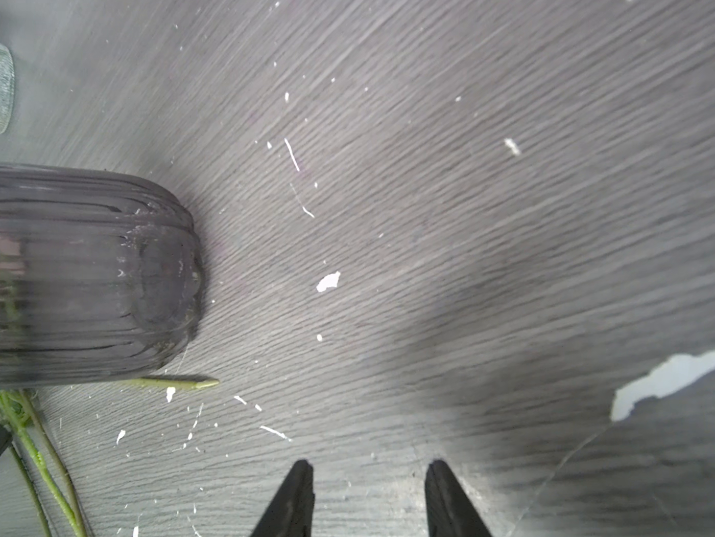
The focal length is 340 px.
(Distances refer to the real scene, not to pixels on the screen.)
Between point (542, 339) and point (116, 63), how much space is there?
1.019 ft

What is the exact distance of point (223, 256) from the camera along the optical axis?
183 millimetres

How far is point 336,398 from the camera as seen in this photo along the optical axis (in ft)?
0.457

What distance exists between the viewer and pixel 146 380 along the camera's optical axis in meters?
0.225

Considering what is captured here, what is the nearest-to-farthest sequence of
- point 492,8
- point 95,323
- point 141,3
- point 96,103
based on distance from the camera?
point 492,8
point 95,323
point 141,3
point 96,103

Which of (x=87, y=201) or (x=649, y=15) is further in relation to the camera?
(x=87, y=201)

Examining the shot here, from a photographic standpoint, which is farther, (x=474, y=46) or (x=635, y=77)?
(x=474, y=46)

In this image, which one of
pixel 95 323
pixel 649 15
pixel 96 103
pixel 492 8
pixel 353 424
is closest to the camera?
pixel 649 15

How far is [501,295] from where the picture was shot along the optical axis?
104 mm

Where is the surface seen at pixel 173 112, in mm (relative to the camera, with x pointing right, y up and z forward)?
(-108, 86, 211)

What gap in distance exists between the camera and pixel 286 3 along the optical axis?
0.159 meters

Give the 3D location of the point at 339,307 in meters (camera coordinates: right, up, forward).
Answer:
(-0.007, -0.015, 0.140)

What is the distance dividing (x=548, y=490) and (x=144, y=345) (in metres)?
0.182

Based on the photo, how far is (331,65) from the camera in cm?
14.4

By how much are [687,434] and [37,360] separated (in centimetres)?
23.0

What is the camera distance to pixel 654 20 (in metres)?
0.085

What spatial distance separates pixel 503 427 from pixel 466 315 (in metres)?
0.034

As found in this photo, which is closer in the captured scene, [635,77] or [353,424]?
[635,77]

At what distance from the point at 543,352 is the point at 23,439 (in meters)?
0.486

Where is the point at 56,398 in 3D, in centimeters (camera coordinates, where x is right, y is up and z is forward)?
(-26.6, -10.8, 31.4)

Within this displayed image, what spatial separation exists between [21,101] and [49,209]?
0.330m

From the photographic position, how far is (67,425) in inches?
11.85

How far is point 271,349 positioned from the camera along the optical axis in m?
0.161
